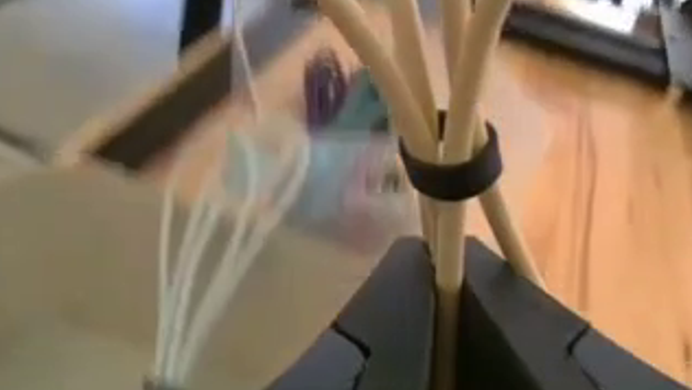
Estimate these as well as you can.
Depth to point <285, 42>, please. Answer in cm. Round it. Approximately 51 centimetres.
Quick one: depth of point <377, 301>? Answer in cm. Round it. 8 centimetres.
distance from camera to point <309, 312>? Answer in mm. It's roughly 265 millimetres from the lens.
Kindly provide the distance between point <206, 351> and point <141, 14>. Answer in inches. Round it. 93 inches
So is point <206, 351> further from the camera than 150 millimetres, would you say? yes
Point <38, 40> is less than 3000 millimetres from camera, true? yes
